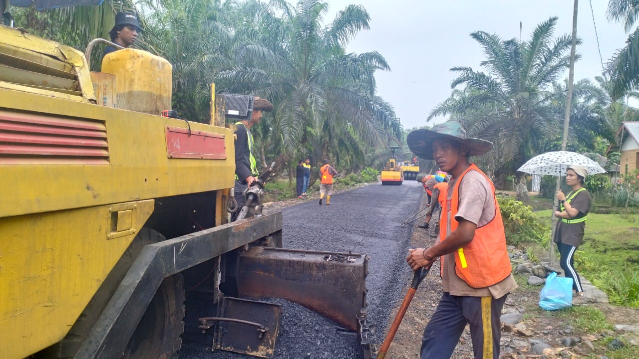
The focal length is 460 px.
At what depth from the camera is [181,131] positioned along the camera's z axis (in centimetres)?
250

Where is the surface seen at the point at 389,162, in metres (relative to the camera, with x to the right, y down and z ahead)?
(5.24, -1.29, 34.22)

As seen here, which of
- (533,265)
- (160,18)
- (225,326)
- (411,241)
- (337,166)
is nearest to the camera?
(225,326)

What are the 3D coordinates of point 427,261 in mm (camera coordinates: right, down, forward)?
(597, 456, 2541)

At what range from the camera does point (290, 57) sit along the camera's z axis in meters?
16.7

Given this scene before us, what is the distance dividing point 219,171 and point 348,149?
68.7 ft

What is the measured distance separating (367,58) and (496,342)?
14.8 meters

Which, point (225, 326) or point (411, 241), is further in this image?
point (411, 241)

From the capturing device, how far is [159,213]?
2.94 meters

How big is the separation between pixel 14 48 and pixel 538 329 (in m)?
4.68

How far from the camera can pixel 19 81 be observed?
192 cm

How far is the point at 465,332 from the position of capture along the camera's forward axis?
4.32m

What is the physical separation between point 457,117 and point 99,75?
1970 centimetres

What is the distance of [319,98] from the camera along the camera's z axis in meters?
15.1

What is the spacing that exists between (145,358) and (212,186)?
1.07 meters

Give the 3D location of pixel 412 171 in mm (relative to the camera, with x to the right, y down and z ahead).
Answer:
(8613, -720, 42594)

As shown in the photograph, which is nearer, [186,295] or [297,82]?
[186,295]

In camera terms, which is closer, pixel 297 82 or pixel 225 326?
pixel 225 326

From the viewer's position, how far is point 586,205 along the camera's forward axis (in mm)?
5266

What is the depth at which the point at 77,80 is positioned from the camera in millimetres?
2180

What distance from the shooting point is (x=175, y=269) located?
2.31m

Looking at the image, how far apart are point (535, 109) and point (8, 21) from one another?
18.2 meters

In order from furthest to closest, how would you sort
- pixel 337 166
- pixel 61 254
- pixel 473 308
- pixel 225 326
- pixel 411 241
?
pixel 337 166, pixel 411 241, pixel 225 326, pixel 473 308, pixel 61 254
